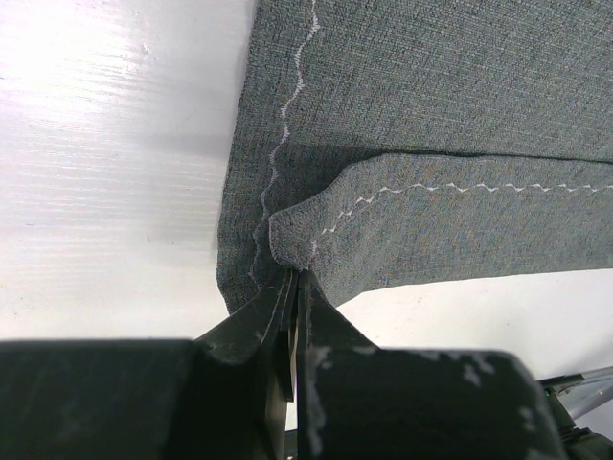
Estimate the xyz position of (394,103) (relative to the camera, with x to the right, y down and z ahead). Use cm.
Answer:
(3.8, -5.9, 17.0)

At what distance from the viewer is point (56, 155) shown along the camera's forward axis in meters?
0.144

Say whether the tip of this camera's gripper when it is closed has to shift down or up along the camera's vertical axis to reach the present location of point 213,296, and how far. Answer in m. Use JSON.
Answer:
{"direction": "down", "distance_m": 0.023}

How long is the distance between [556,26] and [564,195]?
12.7 centimetres

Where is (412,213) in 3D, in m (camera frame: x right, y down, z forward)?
(0.060, -0.012, 0.223)

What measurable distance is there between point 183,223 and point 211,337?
11.8 cm

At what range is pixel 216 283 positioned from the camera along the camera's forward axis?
0.224 metres

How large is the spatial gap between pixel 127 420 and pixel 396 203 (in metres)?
0.197

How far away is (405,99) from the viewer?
0.170 m

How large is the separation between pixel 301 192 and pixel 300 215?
2.1 cm

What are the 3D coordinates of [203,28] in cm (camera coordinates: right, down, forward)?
(-3.7, -7.0, 12.7)

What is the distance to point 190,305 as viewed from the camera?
0.232 meters

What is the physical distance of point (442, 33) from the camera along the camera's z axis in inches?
6.01

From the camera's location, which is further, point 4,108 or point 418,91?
point 418,91

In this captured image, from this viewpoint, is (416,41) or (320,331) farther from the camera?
(416,41)

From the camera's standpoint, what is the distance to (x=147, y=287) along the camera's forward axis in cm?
21.0

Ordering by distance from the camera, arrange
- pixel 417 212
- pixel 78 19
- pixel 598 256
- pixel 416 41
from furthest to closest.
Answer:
pixel 598 256 > pixel 417 212 > pixel 416 41 > pixel 78 19

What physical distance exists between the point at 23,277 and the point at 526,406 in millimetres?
219

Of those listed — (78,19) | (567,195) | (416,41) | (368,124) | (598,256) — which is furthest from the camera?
(598,256)

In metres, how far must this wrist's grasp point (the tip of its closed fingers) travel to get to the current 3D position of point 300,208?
0.036

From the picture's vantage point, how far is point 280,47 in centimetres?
13.8

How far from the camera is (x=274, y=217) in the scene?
16.5 centimetres

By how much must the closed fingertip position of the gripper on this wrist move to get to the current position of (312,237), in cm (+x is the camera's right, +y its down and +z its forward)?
(0.6, -1.5, 3.0)

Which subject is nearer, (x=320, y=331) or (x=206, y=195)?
(x=320, y=331)

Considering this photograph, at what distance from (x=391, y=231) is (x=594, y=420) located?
35.62 inches

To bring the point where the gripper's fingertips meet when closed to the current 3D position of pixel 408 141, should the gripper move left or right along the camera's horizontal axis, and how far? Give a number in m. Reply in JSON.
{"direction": "right", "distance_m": 0.054}

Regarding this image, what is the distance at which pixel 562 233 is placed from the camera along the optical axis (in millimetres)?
282
